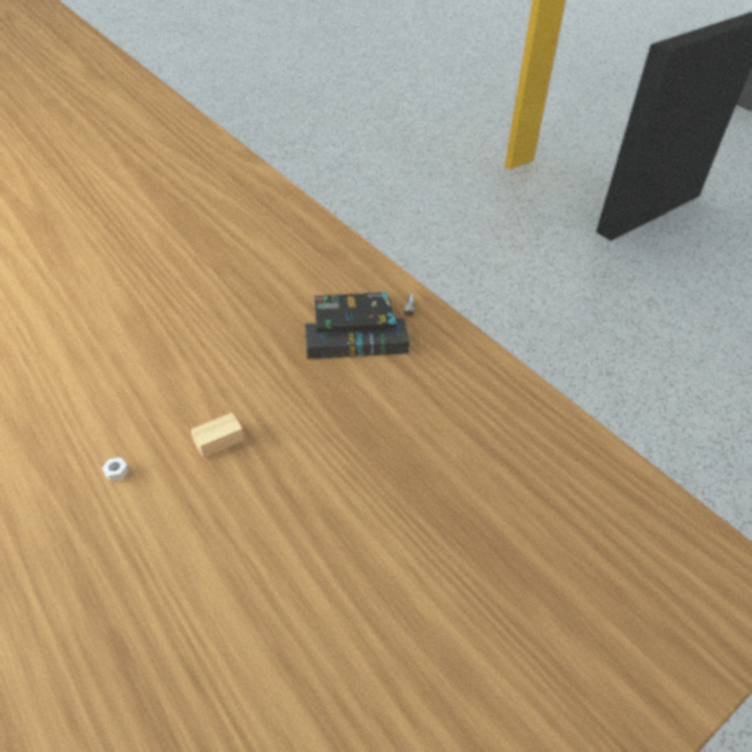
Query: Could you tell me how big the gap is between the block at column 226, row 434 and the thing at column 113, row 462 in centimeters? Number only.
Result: 5.7
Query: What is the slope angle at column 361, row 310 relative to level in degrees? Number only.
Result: 16
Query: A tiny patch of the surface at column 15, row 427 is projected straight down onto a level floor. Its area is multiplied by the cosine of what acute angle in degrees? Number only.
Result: 0
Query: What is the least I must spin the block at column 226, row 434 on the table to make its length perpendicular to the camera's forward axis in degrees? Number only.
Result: 32
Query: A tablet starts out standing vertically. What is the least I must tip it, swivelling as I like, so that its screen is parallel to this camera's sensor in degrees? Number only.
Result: 45
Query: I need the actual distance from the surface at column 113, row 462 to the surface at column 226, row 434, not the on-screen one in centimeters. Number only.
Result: 9.2
